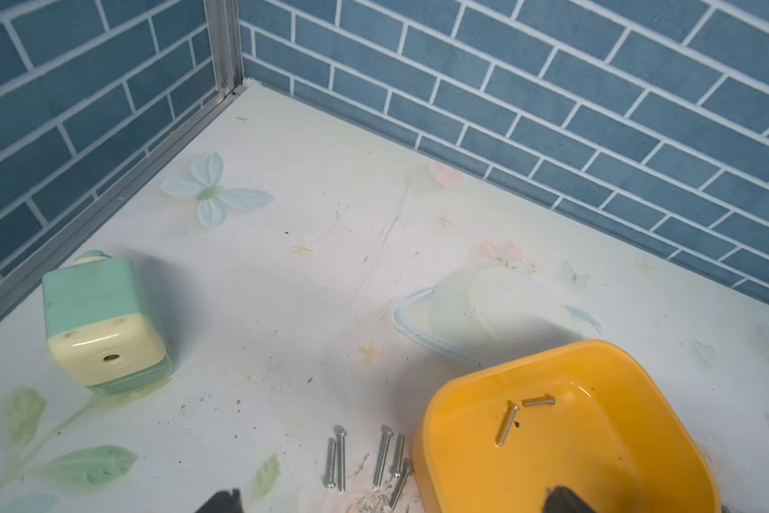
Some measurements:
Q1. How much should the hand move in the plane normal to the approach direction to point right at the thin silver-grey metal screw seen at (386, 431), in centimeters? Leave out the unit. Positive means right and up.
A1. (-0.4, -15.2)

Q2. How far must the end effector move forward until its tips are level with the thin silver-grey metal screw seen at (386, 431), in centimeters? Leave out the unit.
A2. 16.4

